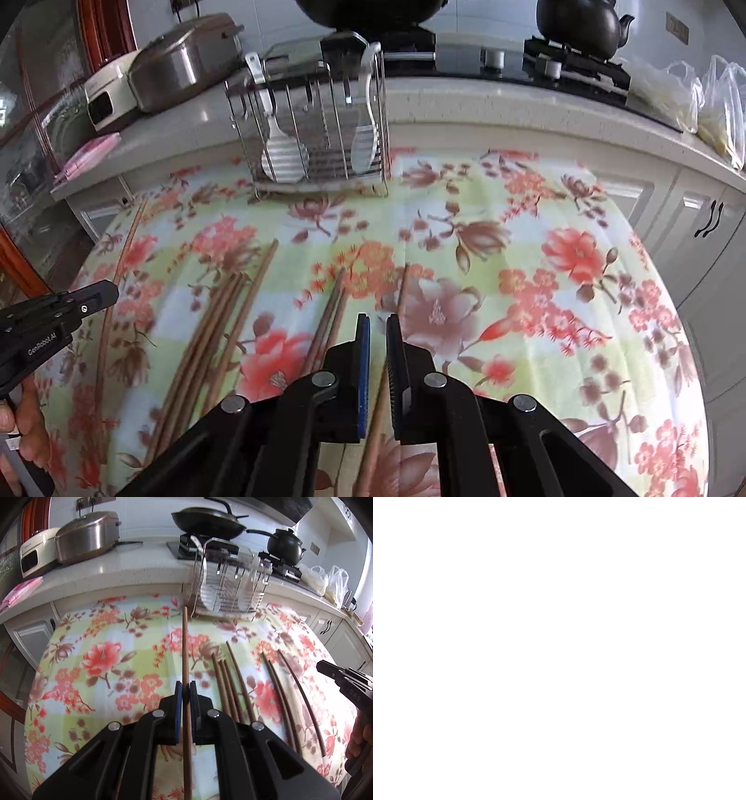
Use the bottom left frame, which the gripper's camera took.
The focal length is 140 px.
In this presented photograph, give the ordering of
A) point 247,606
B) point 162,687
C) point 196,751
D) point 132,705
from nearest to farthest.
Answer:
1. point 196,751
2. point 132,705
3. point 162,687
4. point 247,606

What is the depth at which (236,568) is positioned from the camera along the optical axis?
0.225 metres

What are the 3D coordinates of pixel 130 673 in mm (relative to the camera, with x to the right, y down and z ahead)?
(-86, 35, 208)

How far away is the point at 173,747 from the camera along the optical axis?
14.4 centimetres

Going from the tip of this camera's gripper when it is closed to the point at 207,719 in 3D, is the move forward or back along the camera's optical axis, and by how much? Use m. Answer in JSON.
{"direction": "back", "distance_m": 0.058}

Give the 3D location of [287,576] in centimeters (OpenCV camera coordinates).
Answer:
(49.1, -35.7, 49.3)

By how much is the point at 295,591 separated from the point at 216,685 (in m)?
0.460

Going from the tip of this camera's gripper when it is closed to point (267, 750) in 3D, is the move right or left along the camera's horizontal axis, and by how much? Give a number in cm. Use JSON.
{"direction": "right", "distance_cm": 3.6}

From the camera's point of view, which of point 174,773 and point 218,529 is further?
point 218,529

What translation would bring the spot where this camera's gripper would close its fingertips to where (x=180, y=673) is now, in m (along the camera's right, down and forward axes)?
(-0.008, 0.000, 0.088)

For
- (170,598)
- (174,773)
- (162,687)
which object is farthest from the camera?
(170,598)

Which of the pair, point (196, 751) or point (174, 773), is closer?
point (174, 773)

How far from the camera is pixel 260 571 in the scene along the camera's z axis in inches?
8.78

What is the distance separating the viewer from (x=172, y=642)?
0.261 metres

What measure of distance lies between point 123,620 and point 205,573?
19.8 centimetres

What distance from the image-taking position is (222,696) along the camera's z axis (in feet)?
0.646

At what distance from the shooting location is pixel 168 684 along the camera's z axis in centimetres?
20.3

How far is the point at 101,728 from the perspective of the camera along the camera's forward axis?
14.4 cm

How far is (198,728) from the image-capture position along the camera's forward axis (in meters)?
0.066

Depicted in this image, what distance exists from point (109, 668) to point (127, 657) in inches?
1.46

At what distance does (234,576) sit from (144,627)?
20.8 centimetres

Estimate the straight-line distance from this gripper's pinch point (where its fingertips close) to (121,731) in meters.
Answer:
0.078

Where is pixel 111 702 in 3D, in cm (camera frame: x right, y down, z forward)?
(-10.3, 7.2, 17.2)

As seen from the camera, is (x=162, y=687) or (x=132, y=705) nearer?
(x=132, y=705)

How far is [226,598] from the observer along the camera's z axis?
28.6cm

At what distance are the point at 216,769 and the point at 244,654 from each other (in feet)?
0.676

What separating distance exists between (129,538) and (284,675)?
3.112 ft
